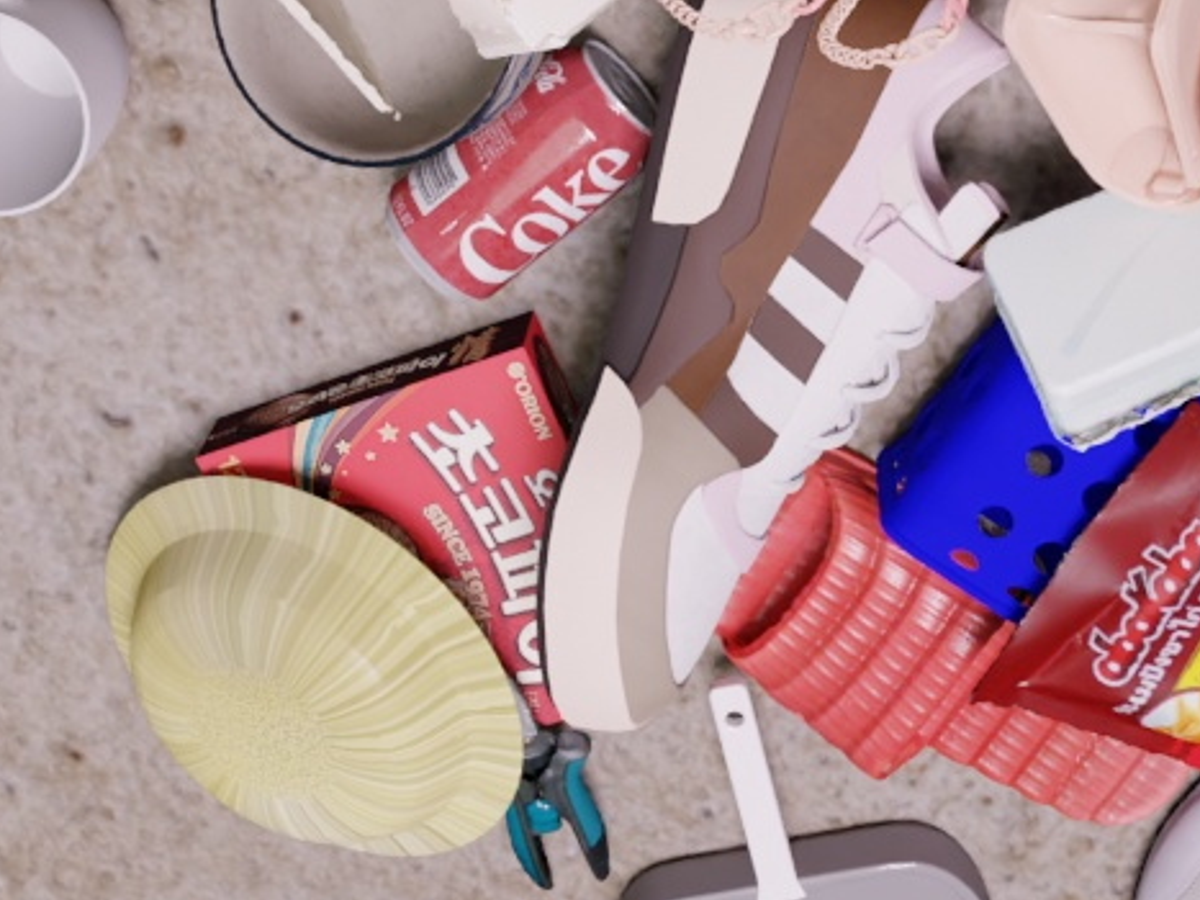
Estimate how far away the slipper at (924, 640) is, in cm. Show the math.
Edge pixels: (804, 474), (1155, 811)
Actual span across the view ~ 19.0 cm
Apparent span = sqrt((1155 - 804)**2 + (811 - 474)**2) = 487 px
Focal length ~ 2360 px
Distance = focal length * actual span / apparent span = 2360 * 19.0 / 487 = 92.1 cm
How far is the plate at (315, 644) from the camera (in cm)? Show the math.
Edge pixels: (125, 665), (502, 667)
Actual span across the view ~ 14.4 cm
Apparent span = sqrt((502 - 125)**2 + (667 - 665)**2) = 377 px
Distance = focal length * actual span / apparent span = 2360 * 14.4 / 377 = 90.1 cm
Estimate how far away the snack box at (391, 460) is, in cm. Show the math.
Edge pixels: (534, 315), (534, 724)
Actual span across the view ~ 15.8 cm
Apparent span = 724 - 315 = 409 px
Distance = focal length * actual span / apparent span = 2360 * 15.8 / 409 = 91.2 cm
